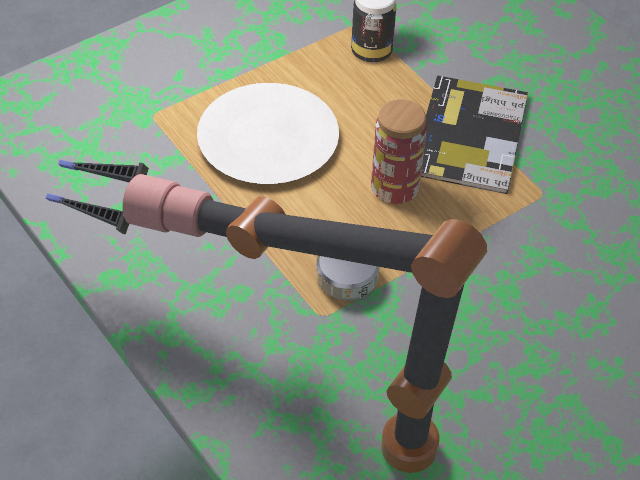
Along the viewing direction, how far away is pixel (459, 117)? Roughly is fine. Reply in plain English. Maybe 1.8 m.
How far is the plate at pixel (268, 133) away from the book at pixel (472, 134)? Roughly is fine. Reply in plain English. Around 0.3 m, point to point.
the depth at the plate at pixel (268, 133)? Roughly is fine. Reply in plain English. Somewhere near 1.7 m.
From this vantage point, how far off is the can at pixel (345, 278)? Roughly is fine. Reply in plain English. 1.5 m, roughly.
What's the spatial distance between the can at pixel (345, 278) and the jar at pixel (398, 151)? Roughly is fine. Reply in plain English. Straight line: 0.2 m.
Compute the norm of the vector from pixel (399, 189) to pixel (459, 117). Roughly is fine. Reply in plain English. Around 0.2 m, point to point.
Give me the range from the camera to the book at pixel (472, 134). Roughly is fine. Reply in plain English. Roughly 1.7 m.
